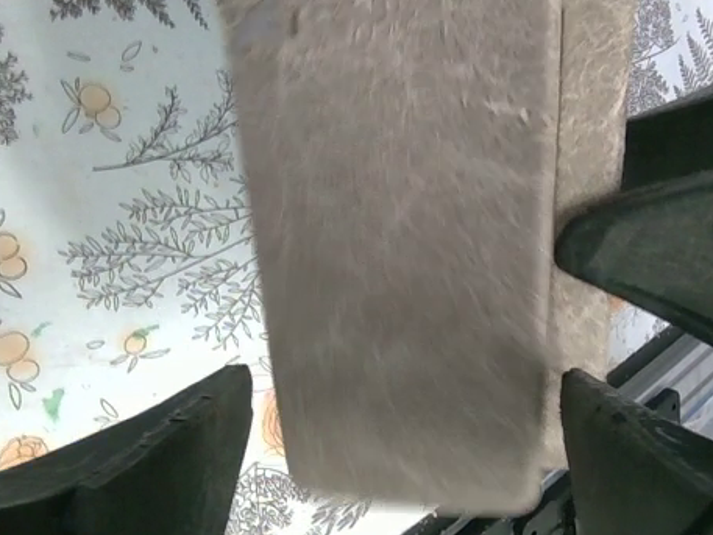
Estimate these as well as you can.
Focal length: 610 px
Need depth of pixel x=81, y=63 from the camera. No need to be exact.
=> approximately 23 centimeters
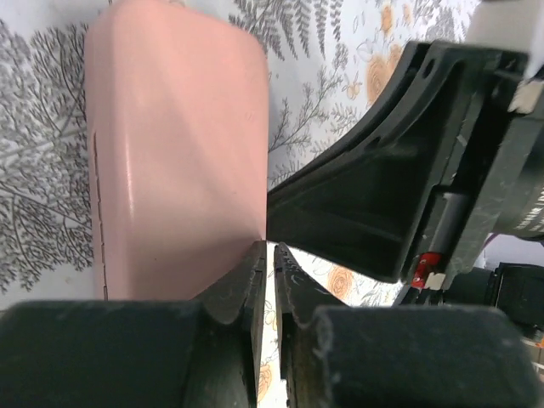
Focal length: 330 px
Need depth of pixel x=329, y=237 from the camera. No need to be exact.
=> approximately 16 centimeters
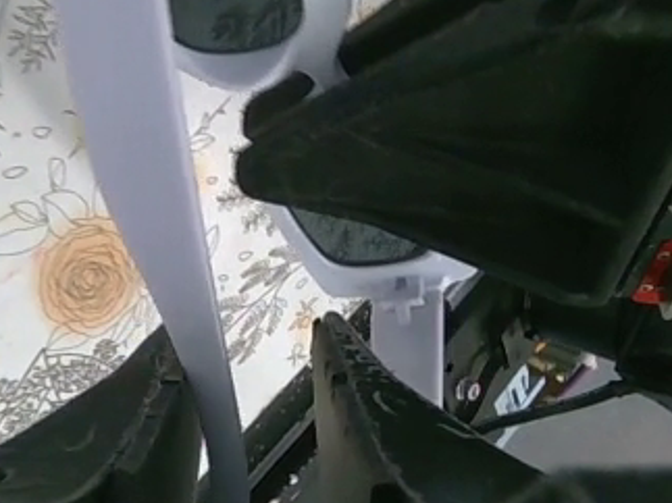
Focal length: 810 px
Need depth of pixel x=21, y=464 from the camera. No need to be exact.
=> approximately 7 centimeters
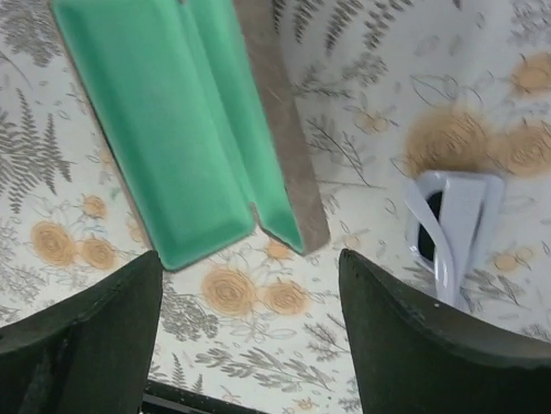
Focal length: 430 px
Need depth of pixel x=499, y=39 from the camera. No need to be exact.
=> approximately 22 centimeters
